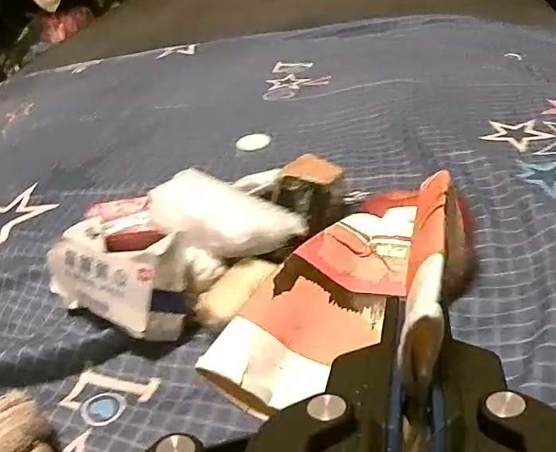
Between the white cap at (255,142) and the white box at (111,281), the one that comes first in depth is the white box.
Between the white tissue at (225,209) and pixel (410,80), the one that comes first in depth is the white tissue at (225,209).
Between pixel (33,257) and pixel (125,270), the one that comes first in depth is pixel (125,270).
